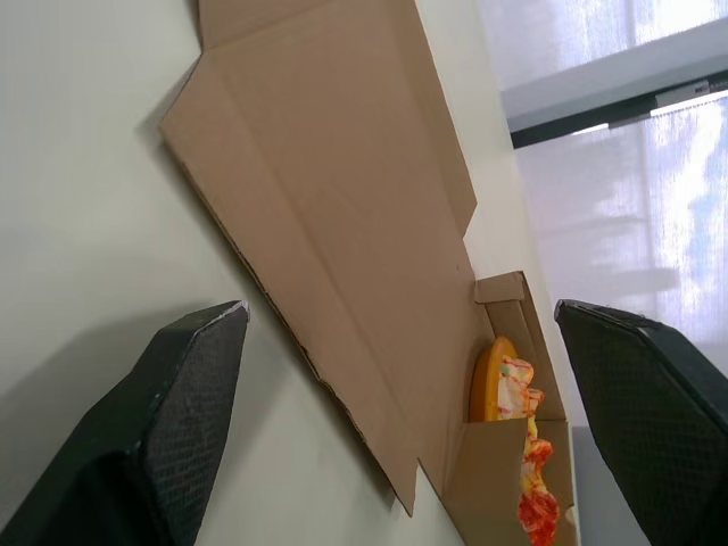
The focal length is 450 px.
Point column 387, row 44: less than 60 centimetres from camera? -> yes
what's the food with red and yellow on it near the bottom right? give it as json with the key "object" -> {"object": "pizza"}
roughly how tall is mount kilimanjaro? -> about 5,895 metres
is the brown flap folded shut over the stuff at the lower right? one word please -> no
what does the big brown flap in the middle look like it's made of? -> brown cardboard
